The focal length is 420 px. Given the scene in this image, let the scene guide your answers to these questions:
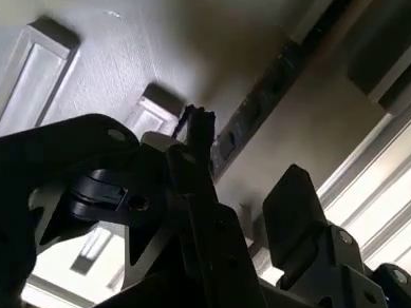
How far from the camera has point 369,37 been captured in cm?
16.0

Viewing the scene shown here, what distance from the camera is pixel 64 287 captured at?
0.23m

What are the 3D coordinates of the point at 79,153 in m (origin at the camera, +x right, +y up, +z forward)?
(-0.028, 0.000, 0.096)

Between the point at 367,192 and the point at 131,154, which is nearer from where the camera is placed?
the point at 131,154

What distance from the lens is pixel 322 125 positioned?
177mm

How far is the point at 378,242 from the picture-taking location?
0.21 metres

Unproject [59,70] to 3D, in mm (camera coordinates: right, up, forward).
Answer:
(-55, 32, 164)

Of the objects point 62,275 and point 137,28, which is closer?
point 137,28

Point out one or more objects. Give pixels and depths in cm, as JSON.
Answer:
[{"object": "ram", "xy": [261, 99], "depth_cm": 15.9}]

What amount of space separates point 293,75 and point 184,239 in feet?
0.27

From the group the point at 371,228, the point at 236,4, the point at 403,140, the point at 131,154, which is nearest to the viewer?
the point at 131,154

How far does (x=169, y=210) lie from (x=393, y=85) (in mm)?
100

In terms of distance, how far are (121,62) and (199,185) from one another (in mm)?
84

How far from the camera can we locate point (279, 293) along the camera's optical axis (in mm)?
84

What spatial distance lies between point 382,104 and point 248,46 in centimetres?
5.5

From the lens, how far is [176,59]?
0.17 meters

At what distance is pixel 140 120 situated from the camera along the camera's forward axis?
0.17 meters

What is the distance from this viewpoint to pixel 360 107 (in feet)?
0.57
